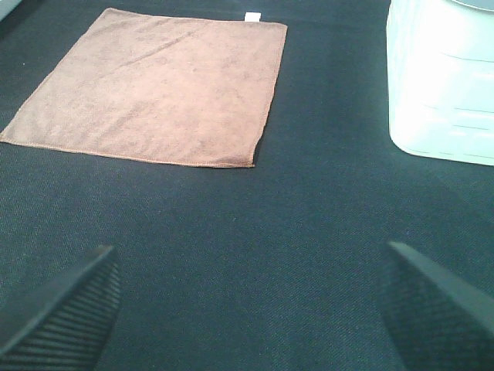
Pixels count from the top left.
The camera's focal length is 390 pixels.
What's the along-axis gap between the gripper tips and the white bin near (439, 93), in cm? Number only. Answer: 28.3
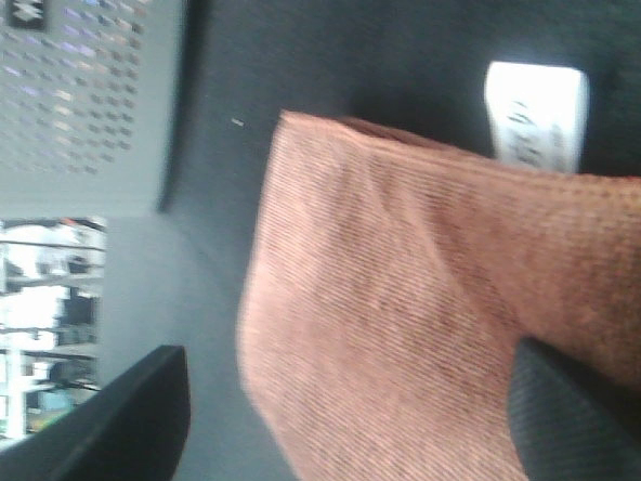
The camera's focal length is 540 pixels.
What's the along-axis gap between the gripper tips and the towel near (422, 326), in cm? Number only. Answer: 2.4
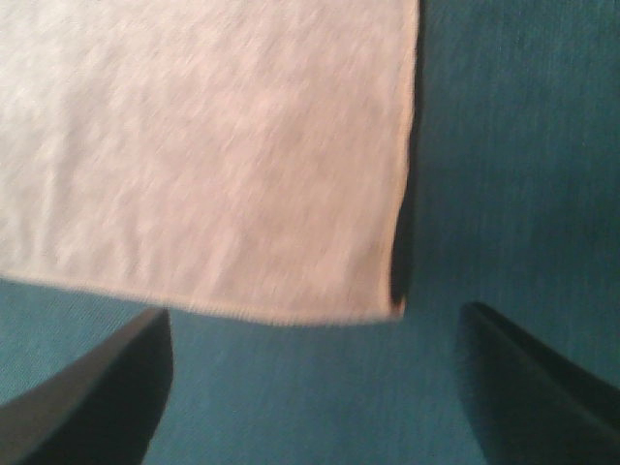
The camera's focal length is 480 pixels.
What's the along-axis gap between the gripper tips and the towel near (202, 145), in cm? Number only. Answer: 11.5
